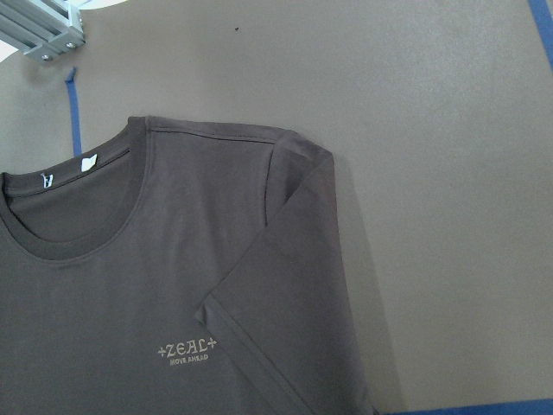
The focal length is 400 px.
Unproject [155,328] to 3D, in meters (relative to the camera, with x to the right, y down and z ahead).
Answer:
(-0.102, 0.102, 0.333)

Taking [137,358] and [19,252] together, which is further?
[19,252]

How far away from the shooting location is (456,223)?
27.0 centimetres

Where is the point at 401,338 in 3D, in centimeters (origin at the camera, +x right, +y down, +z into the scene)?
(8.4, 9.0, 27.1)

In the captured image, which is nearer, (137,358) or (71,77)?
(137,358)

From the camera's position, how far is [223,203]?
330 millimetres

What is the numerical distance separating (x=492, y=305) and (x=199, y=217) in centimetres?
22.5

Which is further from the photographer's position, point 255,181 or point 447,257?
point 255,181

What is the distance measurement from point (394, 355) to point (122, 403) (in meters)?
0.228

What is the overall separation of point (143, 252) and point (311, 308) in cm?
15.7

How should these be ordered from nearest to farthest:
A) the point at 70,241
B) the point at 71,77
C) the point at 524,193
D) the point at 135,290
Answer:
the point at 524,193
the point at 135,290
the point at 70,241
the point at 71,77

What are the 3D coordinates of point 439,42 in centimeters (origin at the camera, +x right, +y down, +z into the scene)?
(11.8, -11.9, 29.0)

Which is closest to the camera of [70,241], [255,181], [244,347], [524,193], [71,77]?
[524,193]

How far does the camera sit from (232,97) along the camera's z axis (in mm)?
342

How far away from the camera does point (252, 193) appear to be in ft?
1.058

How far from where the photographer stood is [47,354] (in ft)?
1.204

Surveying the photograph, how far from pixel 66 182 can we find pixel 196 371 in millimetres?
222

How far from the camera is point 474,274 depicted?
262 millimetres

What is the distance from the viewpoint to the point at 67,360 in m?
0.359

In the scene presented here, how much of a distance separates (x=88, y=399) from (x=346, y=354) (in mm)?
232

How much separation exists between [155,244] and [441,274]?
9.03 inches

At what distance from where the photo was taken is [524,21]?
0.273m

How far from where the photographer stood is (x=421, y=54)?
0.964 ft
